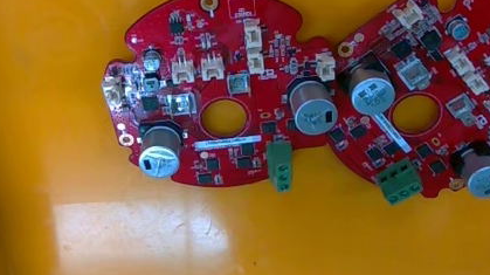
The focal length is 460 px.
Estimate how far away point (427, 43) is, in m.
0.17
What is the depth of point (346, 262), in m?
0.23
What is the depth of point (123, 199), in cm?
21.2
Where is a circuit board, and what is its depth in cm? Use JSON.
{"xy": [184, 56], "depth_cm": 17.2}
